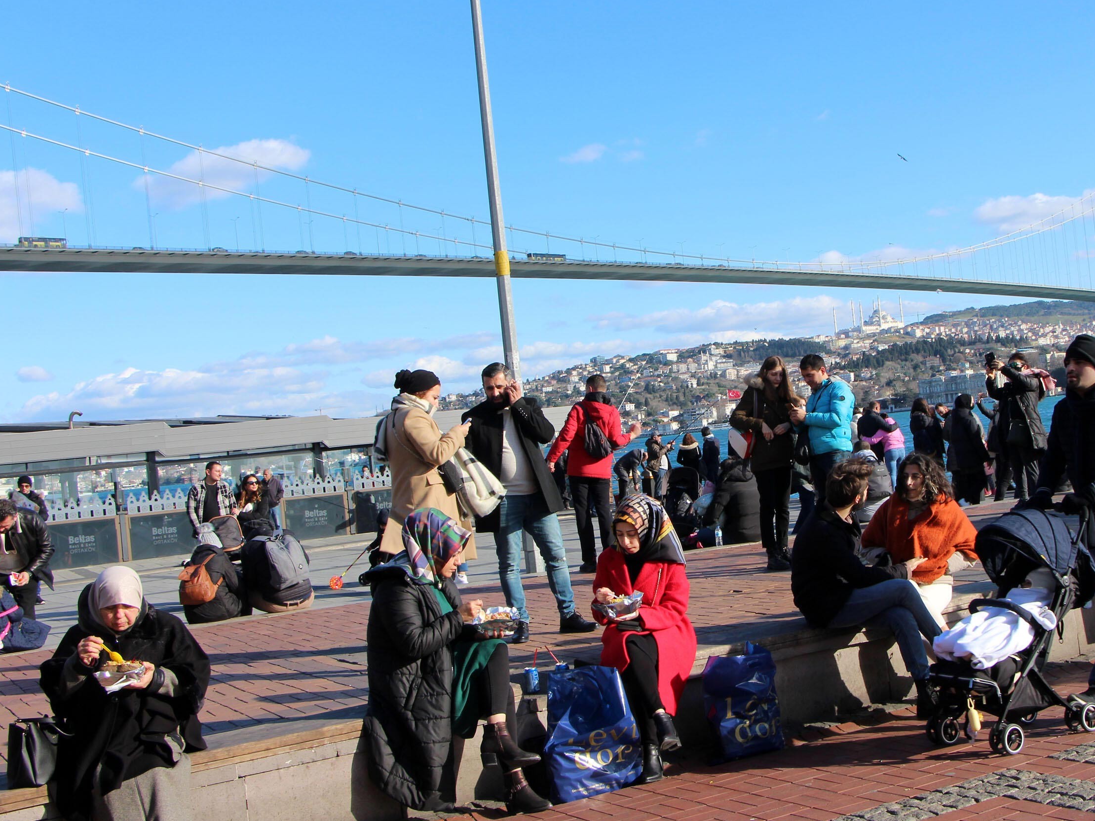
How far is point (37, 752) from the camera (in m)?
3.92
